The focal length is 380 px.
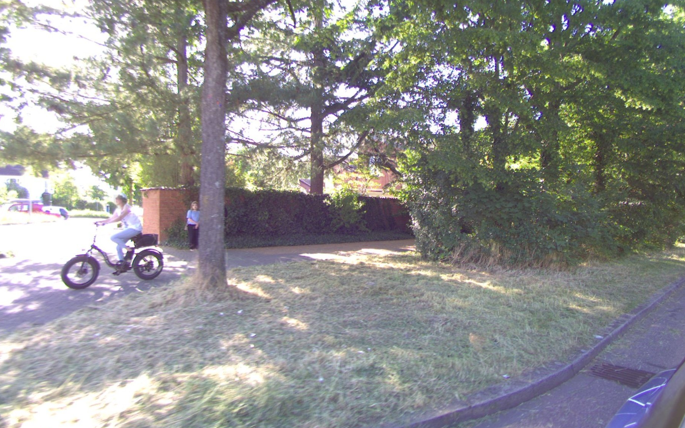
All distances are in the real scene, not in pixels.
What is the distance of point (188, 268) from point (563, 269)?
8.14 metres

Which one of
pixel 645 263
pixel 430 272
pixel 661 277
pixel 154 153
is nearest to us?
pixel 430 272

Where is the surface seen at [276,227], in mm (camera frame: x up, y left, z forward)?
(-522, 2747, 15613)

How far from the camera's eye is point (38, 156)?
359 inches

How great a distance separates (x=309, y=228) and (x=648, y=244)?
13131 millimetres

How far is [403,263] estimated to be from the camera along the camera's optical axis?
9288 mm

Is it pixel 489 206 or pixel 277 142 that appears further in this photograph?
pixel 277 142

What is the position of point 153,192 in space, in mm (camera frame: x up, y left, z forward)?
(754, 6947, 13724)

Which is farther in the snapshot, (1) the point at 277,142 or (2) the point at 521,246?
(1) the point at 277,142

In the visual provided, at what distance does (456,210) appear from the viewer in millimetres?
9231

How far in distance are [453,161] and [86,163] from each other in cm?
1032

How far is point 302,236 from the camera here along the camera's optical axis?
50.1 feet

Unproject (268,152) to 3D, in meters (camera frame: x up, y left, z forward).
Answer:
(2.03, 2.52, 12.74)

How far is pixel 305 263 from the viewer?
30.0 ft

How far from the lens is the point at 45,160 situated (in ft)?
30.9

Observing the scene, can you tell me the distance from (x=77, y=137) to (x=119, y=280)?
18.2 ft

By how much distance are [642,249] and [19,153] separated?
18814mm

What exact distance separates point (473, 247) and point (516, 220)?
3.76 ft

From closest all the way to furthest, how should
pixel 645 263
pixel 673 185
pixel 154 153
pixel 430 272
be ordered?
pixel 430 272 < pixel 645 263 < pixel 154 153 < pixel 673 185

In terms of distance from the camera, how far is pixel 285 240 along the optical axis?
1428cm

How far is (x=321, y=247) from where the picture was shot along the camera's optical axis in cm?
1337

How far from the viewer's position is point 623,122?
11.5m

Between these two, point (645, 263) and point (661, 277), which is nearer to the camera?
point (661, 277)
